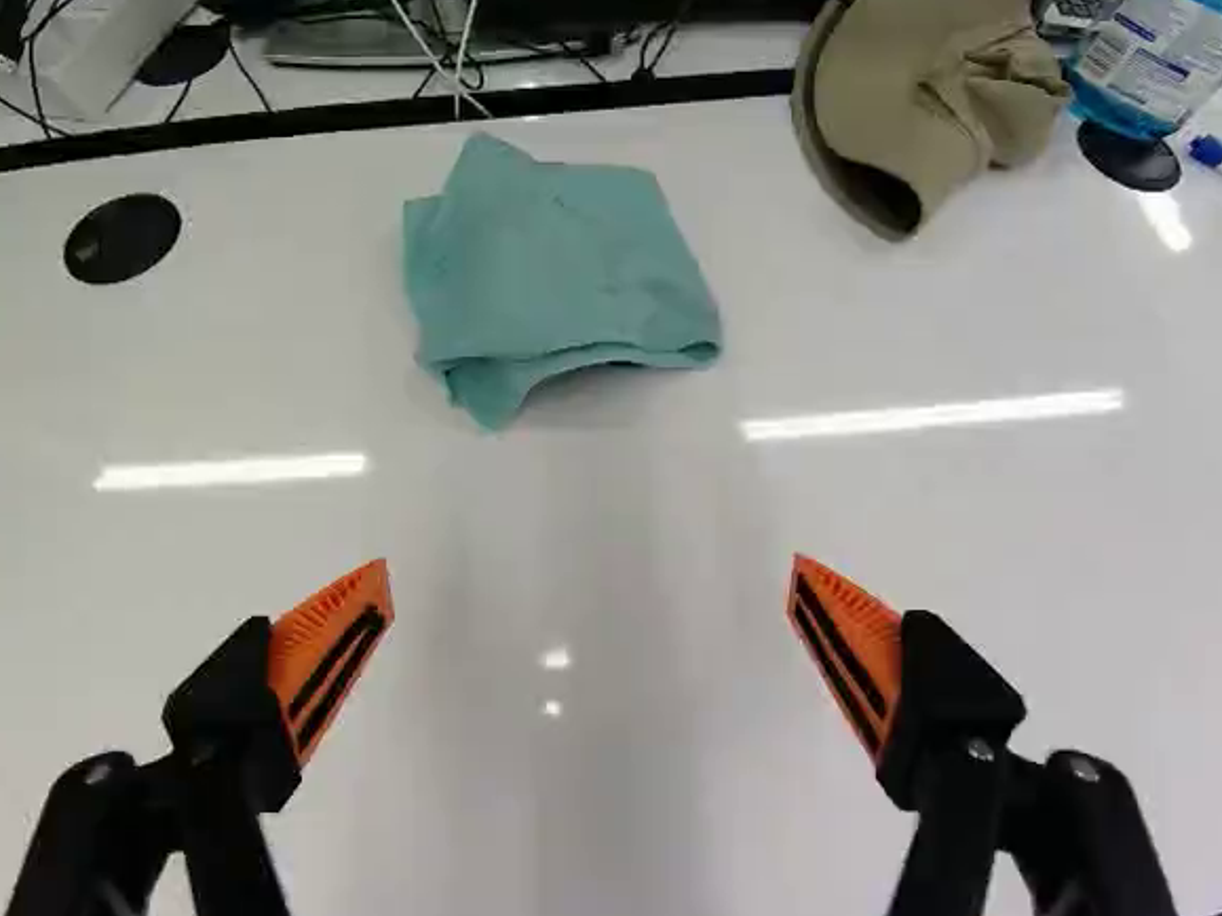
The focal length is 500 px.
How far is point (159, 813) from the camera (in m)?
0.103
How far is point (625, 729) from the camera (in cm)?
25.9
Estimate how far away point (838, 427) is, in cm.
32.2
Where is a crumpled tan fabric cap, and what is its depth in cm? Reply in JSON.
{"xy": [910, 85], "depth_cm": 40.9}
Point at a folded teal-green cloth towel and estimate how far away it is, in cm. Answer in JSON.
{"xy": [549, 273], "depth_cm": 31.4}
